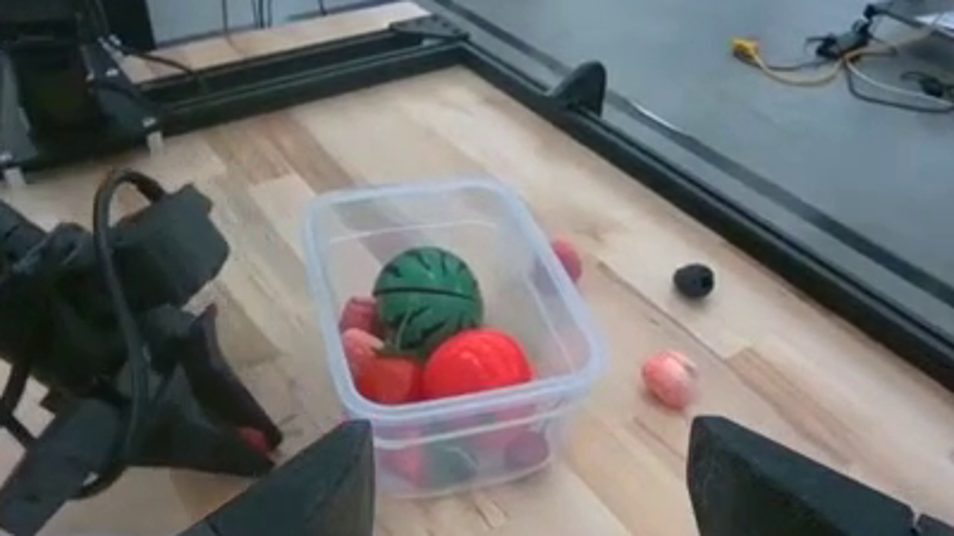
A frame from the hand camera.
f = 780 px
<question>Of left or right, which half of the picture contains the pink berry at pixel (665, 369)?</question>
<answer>right</answer>
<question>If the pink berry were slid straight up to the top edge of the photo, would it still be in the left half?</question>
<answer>no</answer>
